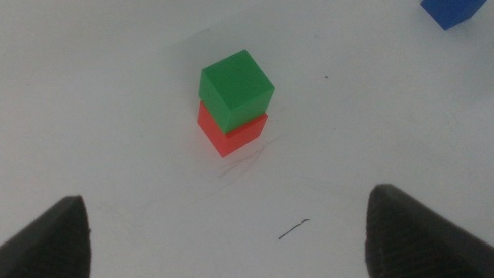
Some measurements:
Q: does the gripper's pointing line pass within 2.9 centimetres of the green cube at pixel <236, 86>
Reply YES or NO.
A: NO
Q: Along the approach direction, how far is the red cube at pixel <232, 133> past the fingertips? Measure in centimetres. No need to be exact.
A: ~31 centimetres
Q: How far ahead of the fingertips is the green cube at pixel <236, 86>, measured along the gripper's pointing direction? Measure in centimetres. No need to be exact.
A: ~29 centimetres
